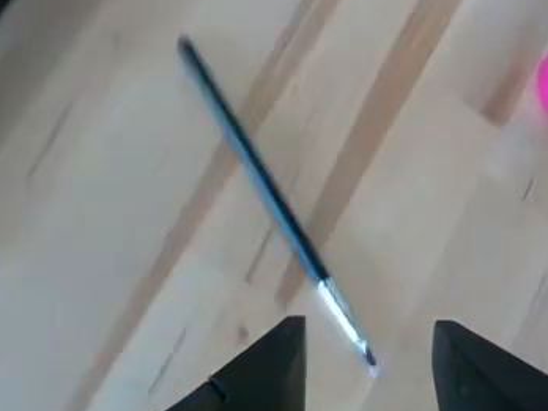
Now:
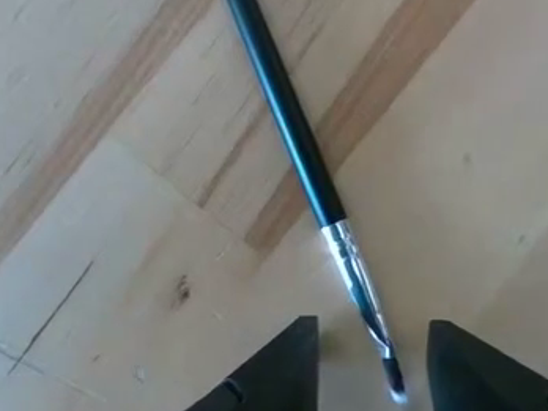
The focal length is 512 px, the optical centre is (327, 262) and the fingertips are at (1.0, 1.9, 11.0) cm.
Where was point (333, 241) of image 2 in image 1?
[325, 288]
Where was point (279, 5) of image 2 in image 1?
[273, 163]
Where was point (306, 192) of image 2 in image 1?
[306, 265]
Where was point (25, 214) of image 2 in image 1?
[144, 301]
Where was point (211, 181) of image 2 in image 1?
[251, 267]
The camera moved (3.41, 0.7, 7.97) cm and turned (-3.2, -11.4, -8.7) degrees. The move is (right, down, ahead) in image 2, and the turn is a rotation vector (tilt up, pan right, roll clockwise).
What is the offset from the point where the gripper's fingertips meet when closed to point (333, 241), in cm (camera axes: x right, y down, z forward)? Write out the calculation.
Match in image 1: (325, 288)
Lens distortion: small
Corrected for the turn = (325, 288) rotated by (3.2, 11.4, 8.7) degrees = (426, 267)
Disparity in x = 426 − 333 = 93 px
Pixels from centre = 426 − 327 = 99 px
Depth = (focal length × move right − pixels from centre × move ahead) ÷ disparity = (512 × 3.41 − 99 × 7.97) ÷ 93 = (1745.92 − 789.03) ÷ 93 = 956.89 ÷ 93 = 10.3 cm
Right of the camera = (x − centre x) × depth ÷ focal length = (333 − 327) × 10.3 ÷ 512 = 0.1 cm
Down from the camera = (y − centre y) × depth ÷ focal length = (241 − 262) × 10.3 ÷ 512 = -0.4 cm
Offset = (right, down, depth) − fingertips = (0.1, -0.4, 10.3) − (1.0, 1.9, 11.0) = (-0.9, -2.3, -0.7) cm
Between the fingers? no
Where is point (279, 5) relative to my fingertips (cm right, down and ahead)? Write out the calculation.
Match in image 1: (273, 163)
Lens distortion: small
Corrected for the turn = (273, 163) rotated by (3.2, 11.4, 8.7) degrees = (393, 133)
Disparity in y = 133 − 5 = 128 px
Pixels from centre = 133 − 262 = -129 px
Depth = (focal length × move down − pixels from centre × move ahead) ÷ disparity = (512 × 0.7 − (-129) × 7.97) ÷ 128 = (358.4 − (-1028.13)) ÷ 128 = 1386.53 ÷ 128 = 10.8 cm
Right of the camera = (x − centre x) × depth ÷ focal length = (279 − 327) × 10.8 ÷ 512 = -1.0 cm
Down from the camera = (y − centre y) × depth ÷ focal length = (5 − 262) × 10.8 ÷ 512 = -5.4 cm
Offset = (right, down, depth) − fingertips = (-1.0, -5.4, 10.8) − (1.0, 1.9, 11.0) = (-2.0, -7.3, -0.2) cm
Between the fingers? no
